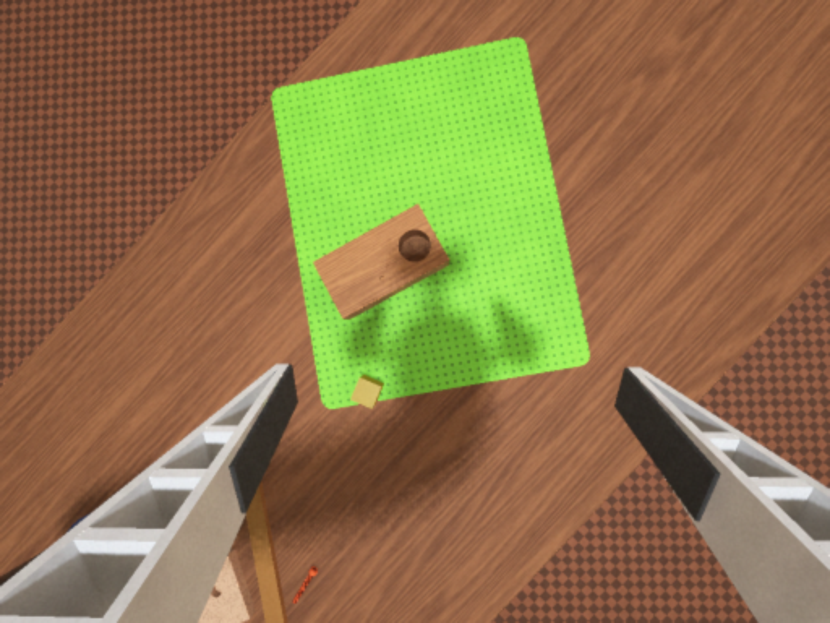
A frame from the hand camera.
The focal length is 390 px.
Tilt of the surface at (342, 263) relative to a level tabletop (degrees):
0
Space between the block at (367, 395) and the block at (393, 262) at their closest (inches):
2
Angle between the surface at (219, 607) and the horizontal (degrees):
0
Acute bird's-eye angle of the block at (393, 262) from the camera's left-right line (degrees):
29
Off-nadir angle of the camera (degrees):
4
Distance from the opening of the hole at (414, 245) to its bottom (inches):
1
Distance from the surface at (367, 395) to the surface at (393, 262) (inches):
5
